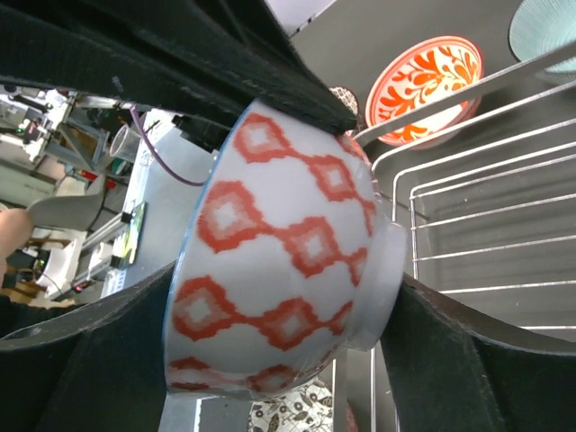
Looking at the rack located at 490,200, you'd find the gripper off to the left in this shot.
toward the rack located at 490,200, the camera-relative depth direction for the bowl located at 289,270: farther
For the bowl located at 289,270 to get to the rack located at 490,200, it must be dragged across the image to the right.
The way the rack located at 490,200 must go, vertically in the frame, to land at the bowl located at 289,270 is down.
